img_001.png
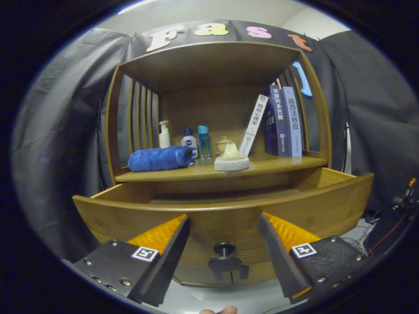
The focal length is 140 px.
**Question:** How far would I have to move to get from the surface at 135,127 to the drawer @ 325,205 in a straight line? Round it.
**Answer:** I'd say 57 cm.

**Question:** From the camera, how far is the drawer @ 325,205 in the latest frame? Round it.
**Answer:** I'd estimate 14 cm.

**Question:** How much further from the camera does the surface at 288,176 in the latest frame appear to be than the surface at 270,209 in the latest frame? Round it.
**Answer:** That's about 29 cm.

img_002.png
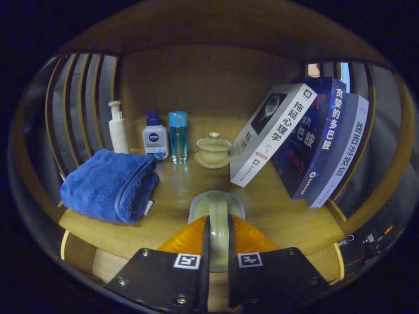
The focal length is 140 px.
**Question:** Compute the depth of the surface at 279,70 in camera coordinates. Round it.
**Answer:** Somewhere near 29 cm.

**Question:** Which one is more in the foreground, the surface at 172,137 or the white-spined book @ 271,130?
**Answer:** I'd say the white-spined book @ 271,130.

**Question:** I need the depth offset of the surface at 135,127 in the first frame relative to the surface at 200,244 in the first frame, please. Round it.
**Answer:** The surface at 135,127 in the first frame is farther by 31 cm.

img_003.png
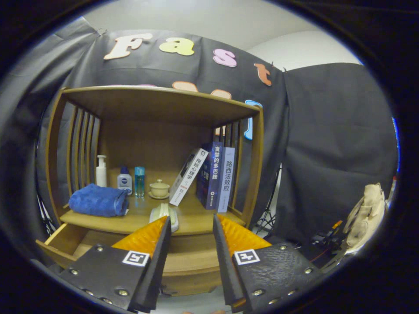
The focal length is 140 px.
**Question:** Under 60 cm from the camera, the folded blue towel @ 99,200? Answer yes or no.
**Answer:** yes

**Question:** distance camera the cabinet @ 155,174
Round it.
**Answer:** Around 61 cm.

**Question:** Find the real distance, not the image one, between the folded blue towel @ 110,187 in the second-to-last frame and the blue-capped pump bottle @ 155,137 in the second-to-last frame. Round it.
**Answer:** roughly 19 cm

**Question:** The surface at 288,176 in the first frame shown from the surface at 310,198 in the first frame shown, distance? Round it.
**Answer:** I get 33 cm.

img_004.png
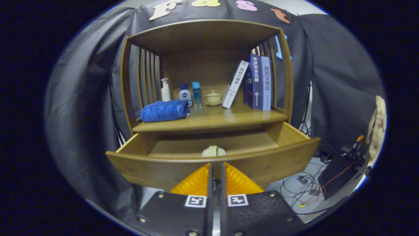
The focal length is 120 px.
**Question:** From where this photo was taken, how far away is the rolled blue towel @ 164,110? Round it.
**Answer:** Roughly 38 cm.

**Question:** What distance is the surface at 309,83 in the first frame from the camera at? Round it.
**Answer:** Depth: 27 cm.

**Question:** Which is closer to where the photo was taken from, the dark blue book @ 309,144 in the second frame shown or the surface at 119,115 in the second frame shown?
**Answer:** Going with the dark blue book @ 309,144 in the second frame shown.

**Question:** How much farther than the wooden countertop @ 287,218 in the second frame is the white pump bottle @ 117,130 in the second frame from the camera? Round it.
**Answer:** 10 cm.

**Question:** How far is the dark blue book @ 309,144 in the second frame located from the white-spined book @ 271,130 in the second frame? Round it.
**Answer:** My estimate is 7 cm.

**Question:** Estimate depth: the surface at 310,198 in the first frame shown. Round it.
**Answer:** It's about 14 cm away.

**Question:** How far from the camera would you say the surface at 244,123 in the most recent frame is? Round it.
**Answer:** Approximately 34 cm.

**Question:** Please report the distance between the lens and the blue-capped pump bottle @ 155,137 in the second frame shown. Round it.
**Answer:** Roughly 33 cm.

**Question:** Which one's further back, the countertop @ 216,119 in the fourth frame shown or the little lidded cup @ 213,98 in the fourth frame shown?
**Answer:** That's the little lidded cup.

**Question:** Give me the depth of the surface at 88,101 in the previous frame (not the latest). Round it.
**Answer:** Roughly 28 cm from the viewpoint.

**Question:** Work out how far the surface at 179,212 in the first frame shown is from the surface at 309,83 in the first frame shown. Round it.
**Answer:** Straight line: 44 cm.

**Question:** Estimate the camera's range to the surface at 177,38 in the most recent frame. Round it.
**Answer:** It's about 38 cm away.

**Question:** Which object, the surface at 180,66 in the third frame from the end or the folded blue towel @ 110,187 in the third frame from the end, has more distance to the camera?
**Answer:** The farther one is the surface at 180,66 in the third frame from the end.

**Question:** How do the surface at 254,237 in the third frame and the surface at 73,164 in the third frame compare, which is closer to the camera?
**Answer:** It looks like the surface at 254,237 in the third frame is nearer.

